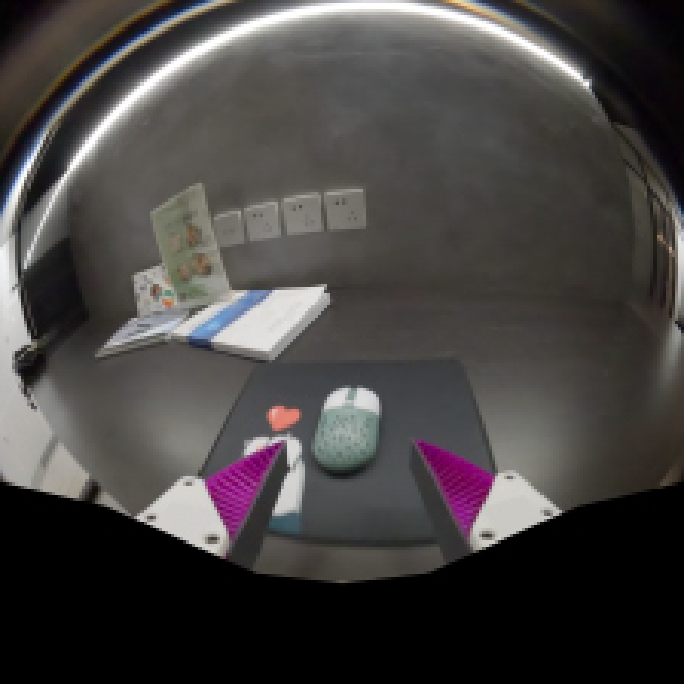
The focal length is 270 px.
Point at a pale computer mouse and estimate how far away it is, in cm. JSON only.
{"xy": [346, 441], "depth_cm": 22.9}
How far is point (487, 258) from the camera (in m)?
0.54
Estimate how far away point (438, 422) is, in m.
0.27
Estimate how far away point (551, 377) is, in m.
0.30
